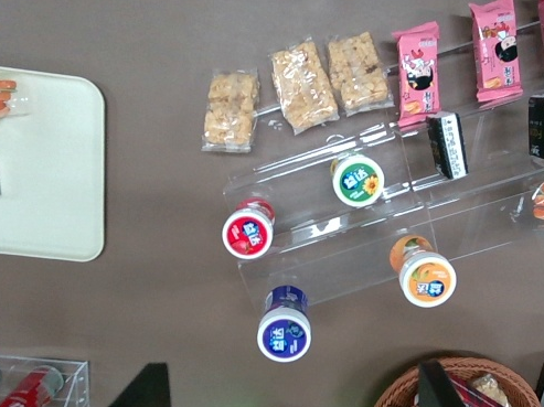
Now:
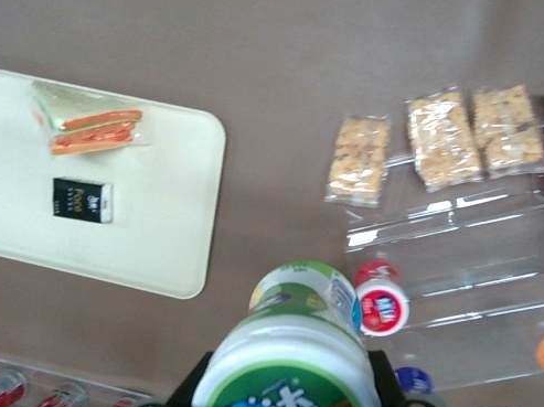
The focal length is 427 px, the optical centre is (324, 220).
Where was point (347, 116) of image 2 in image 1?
[216, 72]
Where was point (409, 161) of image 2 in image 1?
[277, 108]
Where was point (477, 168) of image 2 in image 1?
[333, 108]
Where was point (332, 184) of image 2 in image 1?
[207, 134]
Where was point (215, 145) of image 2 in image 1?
[95, 109]
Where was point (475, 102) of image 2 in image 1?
[328, 50]
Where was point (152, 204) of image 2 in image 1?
[40, 173]
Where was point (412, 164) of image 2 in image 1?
[280, 111]
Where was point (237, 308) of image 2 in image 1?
[140, 264]
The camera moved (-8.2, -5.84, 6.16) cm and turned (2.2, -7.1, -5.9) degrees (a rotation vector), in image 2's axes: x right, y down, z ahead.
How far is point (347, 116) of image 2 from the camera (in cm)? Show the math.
Match in image 1: (216, 72)
Lens distortion: small
Without the rotation = (216, 72) rotated by (-2.2, 7.1, 5.9) degrees = (286, 86)
Shift in x = 286 - 347 = -61 px
Pixels from centre = 286 - 324 = -38 px
Depth = (focal length × move right - pixels from centre × move ahead) / shift = (427 × (-8.2) - (-38) × 6.16) / (-61) = (-3501.4 - (-234.08)) / (-61) = -3267.32 / (-61) = 53.6 cm
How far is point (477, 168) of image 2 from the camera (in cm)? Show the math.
Match in image 1: (333, 108)
Lens distortion: small
Without the rotation = (333, 108) rotated by (-2.2, 7.1, 5.9) degrees = (397, 128)
Shift in x = 397 - 477 = -80 px
Pixels from centre = 397 - 324 = 73 px
Depth = (focal length × move right - pixels from centre × move ahead) / shift = (427 × (-8.2) - 73 × 6.16) / (-80) = (-3501.4 - 449.68) / (-80) = -3951.08 / (-80) = 49.4 cm
